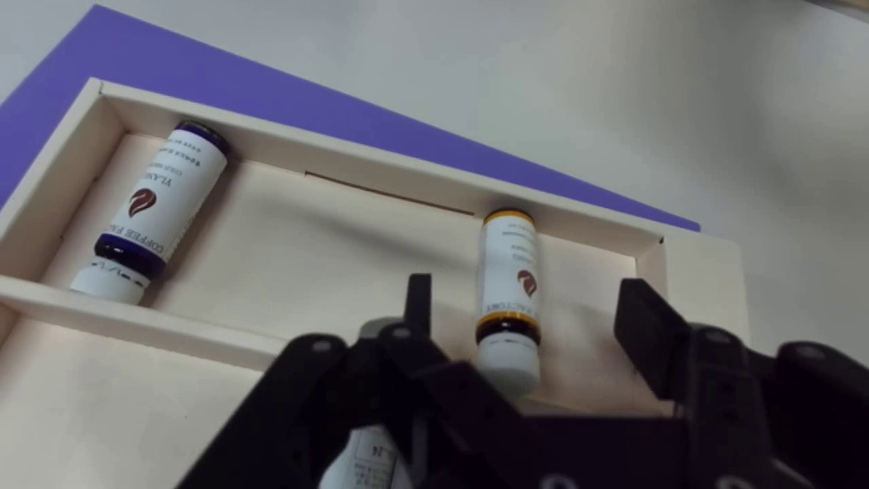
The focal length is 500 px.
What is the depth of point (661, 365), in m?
0.137
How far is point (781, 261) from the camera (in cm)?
26.1
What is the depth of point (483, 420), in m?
0.085
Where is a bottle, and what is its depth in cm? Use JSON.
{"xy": [137, 243], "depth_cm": 18.1}
